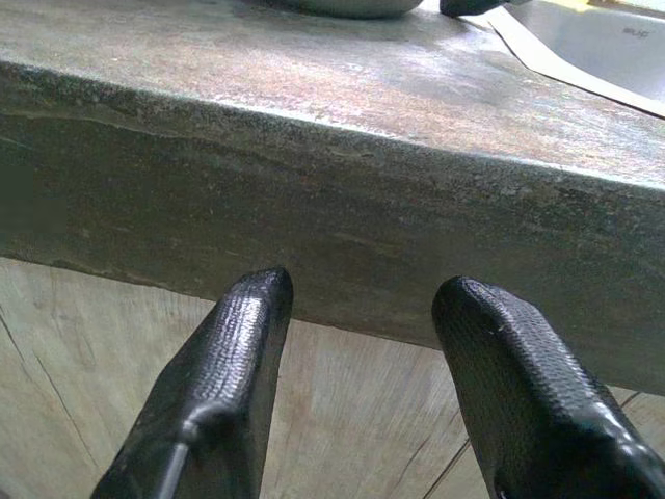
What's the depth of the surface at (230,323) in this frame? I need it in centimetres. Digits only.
7.0
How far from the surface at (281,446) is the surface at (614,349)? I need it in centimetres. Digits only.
20.5
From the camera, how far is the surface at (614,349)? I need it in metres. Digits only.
0.134
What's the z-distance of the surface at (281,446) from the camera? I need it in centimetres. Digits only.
26.7
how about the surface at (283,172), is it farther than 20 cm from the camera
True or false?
False.
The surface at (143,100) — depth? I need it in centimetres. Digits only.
10.6
